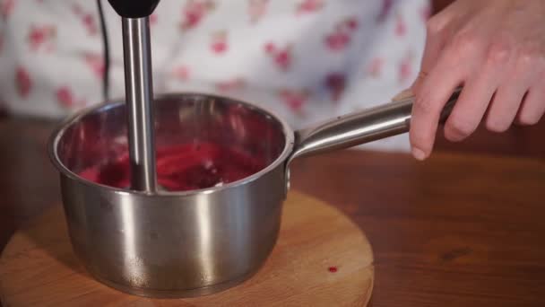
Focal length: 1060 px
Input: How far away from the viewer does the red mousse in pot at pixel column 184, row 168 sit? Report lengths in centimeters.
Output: 76.8
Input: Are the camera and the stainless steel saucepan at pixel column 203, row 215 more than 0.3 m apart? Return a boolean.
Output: True
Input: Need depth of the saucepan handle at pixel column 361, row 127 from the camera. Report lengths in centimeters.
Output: 69.3
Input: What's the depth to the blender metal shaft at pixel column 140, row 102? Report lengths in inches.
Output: 26.8
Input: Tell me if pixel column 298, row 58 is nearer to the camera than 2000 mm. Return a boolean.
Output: True
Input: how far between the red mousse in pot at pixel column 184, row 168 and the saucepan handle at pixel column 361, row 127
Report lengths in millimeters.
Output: 146
